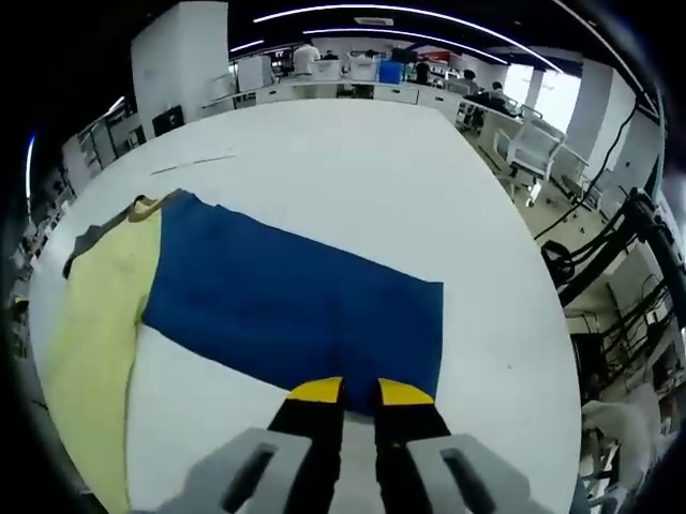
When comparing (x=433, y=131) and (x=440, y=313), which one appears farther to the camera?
(x=433, y=131)

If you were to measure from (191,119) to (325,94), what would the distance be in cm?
234.3

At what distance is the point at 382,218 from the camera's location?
0.218 meters

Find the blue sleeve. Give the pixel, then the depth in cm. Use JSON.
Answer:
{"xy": [300, 304], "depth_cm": 15.3}

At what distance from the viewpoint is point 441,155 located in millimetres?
339

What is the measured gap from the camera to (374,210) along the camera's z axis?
0.227 meters

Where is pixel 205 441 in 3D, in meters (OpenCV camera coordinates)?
(-0.096, 0.107, 0.091)

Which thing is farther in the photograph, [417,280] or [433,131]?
[433,131]

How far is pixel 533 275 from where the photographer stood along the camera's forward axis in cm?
18.0

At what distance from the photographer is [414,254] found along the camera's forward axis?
191 millimetres

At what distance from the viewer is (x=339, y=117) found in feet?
1.579

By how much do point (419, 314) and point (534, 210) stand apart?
2537 mm

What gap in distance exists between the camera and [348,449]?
10.0cm

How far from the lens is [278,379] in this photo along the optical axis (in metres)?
0.122

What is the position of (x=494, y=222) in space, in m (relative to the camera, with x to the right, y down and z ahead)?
(0.168, -0.063, 0.228)

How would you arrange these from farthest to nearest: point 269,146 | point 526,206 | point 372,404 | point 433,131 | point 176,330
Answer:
point 526,206 → point 433,131 → point 269,146 → point 176,330 → point 372,404

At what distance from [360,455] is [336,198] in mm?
236

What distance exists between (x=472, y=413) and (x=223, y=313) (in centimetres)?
18.5
